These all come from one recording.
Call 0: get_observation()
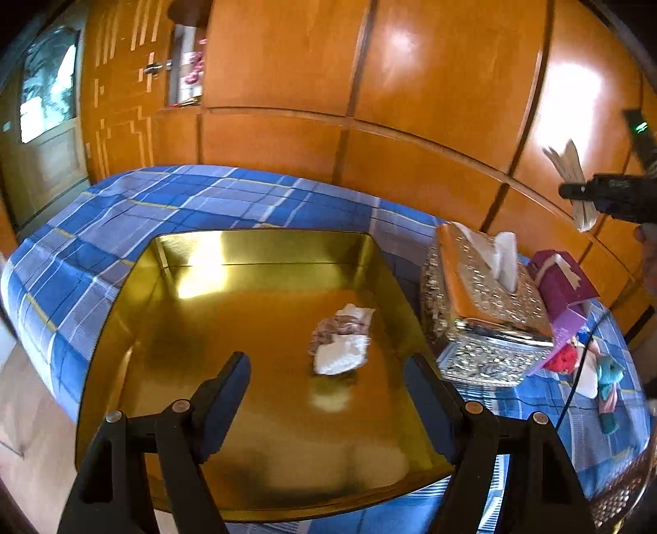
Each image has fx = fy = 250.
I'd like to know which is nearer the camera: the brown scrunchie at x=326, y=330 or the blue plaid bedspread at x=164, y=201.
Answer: The brown scrunchie.
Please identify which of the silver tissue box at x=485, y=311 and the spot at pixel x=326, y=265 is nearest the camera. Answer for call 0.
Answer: The silver tissue box at x=485, y=311.
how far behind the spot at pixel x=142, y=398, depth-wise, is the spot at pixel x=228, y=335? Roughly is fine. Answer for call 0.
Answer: 0.07 metres.
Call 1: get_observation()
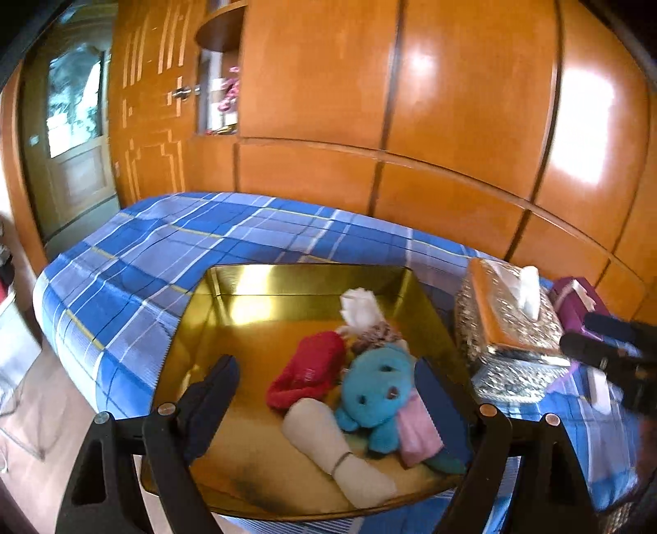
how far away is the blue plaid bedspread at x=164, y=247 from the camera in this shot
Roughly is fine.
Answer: 0.42 metres.
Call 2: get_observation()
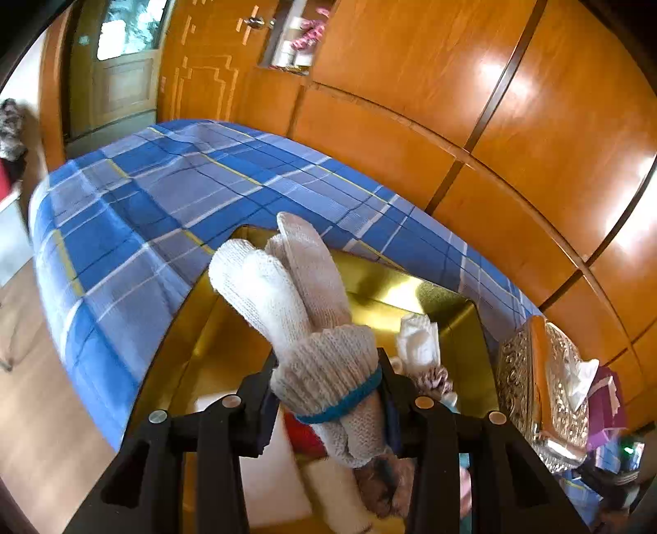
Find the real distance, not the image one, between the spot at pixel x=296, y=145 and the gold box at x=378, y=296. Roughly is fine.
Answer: 0.44 metres.
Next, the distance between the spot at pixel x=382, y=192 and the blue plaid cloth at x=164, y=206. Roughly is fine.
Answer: 0.39 metres.
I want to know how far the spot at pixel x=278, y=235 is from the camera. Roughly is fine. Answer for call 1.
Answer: 0.47 metres.
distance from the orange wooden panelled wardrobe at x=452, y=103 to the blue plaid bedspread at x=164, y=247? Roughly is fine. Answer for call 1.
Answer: 0.66 metres.
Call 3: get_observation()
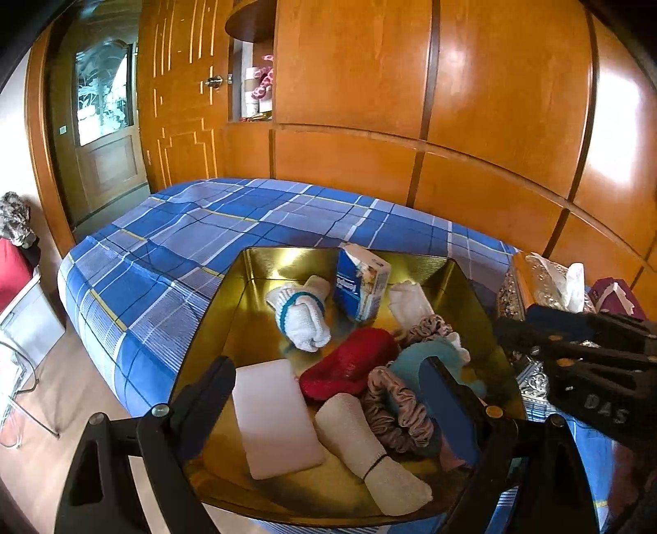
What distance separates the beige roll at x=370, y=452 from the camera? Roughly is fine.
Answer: 0.14 metres.
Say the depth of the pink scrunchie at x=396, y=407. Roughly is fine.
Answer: 0.16 metres.
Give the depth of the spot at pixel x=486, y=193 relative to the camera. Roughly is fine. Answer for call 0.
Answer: 0.47 metres.
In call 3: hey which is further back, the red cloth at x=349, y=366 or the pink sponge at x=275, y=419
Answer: The red cloth.
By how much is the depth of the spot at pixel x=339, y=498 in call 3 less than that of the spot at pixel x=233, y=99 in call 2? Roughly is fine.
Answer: 0.77 metres.
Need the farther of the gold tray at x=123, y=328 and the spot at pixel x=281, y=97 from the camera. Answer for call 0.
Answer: The spot at pixel x=281, y=97.
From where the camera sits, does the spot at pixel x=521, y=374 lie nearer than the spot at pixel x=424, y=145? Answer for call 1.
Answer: Yes.
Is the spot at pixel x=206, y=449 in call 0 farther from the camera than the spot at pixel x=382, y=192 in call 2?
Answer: No.
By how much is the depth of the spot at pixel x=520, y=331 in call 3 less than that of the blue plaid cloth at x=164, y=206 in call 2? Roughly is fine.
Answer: 0.17 metres.
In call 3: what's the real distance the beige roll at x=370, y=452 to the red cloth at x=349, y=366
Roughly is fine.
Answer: 0.08 metres.
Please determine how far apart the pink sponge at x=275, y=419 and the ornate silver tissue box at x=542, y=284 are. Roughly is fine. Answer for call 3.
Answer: 0.29 metres.
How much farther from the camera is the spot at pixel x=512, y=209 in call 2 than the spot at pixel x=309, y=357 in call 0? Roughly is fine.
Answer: 0.16 metres.
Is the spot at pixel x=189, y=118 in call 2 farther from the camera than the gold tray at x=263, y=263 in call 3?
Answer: Yes.
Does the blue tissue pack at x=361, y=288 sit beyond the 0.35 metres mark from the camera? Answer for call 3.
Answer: No.
